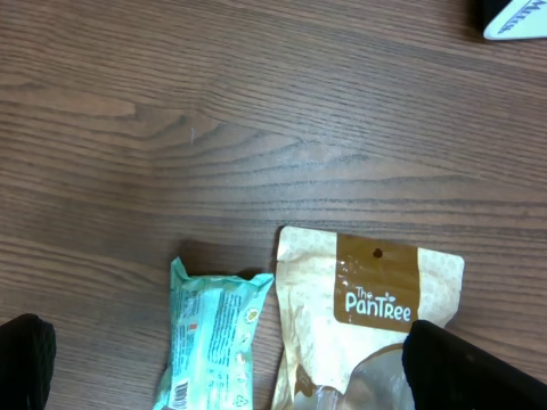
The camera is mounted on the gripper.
Q1. For someone standing across from the camera and looking straight back at it, is the PanTree pouch at x=359, y=285 to the right or left of the teal packet at x=215, y=302? Answer in JSON.
A1. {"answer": "left"}

Q2. In a photo editor, should I drag the teal packet at x=215, y=302 left or right to bring it horizontally closer to the PanTree pouch at x=359, y=285? Answer in JSON.
A2. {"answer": "right"}

